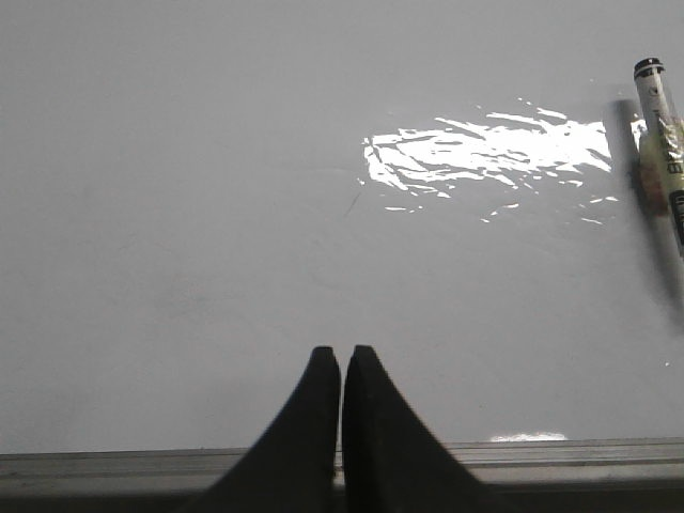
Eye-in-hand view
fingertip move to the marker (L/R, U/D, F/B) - 172 mm to the right, 29 mm up, 183 mm forward
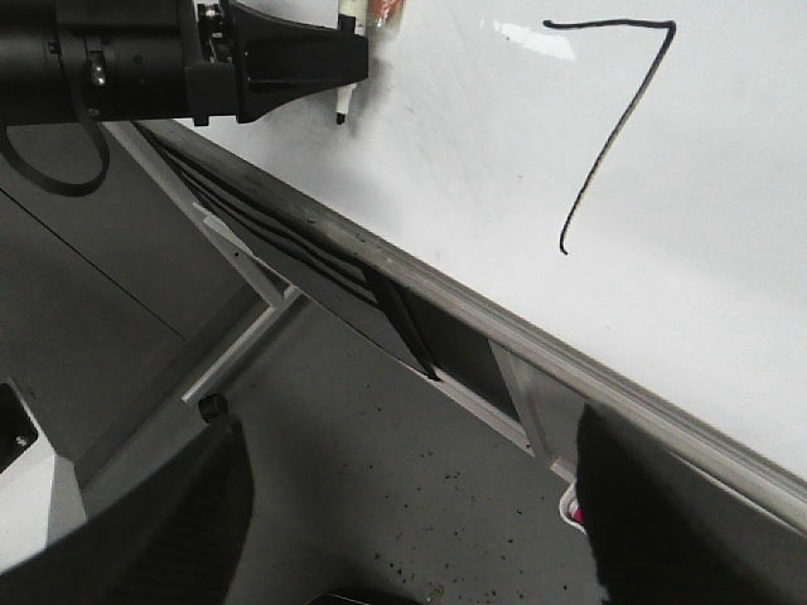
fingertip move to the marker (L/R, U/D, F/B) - 23 mm to the left, 89 mm up, 252 mm forward
